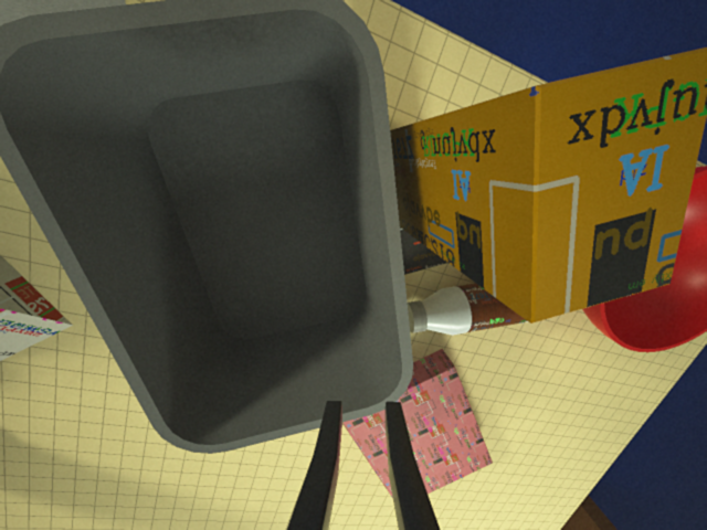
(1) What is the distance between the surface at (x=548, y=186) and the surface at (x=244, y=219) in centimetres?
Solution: 22.3
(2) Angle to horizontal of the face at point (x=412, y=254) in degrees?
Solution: 0
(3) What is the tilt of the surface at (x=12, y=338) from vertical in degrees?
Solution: 51
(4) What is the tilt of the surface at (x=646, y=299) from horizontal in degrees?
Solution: 53
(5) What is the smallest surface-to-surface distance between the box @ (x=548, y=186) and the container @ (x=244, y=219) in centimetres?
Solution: 1.4
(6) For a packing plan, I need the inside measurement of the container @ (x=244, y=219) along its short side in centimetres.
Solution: 14.3
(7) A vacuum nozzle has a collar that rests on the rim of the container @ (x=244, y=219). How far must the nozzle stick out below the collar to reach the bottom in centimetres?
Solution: 11.3
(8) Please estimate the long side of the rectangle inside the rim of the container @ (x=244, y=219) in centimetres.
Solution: 20.8
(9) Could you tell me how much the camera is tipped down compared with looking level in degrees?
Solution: 68
